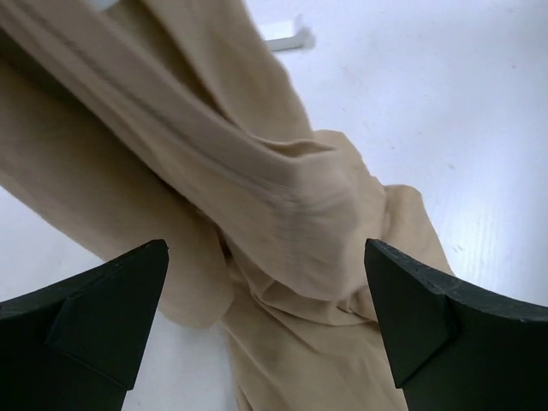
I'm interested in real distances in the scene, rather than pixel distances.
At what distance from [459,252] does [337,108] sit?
0.201 meters

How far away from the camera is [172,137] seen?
0.125 m

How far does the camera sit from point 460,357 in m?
0.073

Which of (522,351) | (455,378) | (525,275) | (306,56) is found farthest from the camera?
(306,56)

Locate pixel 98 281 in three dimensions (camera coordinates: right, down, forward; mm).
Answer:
(-52, 21, 97)

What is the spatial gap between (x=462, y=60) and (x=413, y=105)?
8.7 cm

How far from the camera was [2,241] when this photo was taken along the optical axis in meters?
0.390

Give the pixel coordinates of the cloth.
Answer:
(282, 215)

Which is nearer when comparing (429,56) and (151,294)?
(151,294)

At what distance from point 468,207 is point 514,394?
289mm

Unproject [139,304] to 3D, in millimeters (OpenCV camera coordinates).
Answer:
(-50, 35, 123)

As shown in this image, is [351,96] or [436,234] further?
[351,96]

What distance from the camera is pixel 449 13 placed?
0.417 meters

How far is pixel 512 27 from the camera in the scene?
1.284 feet

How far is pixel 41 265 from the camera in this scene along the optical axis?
368mm

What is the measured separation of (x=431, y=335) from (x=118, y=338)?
0.307 feet

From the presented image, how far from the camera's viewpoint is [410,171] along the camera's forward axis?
33.8cm

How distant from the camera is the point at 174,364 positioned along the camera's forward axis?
300mm
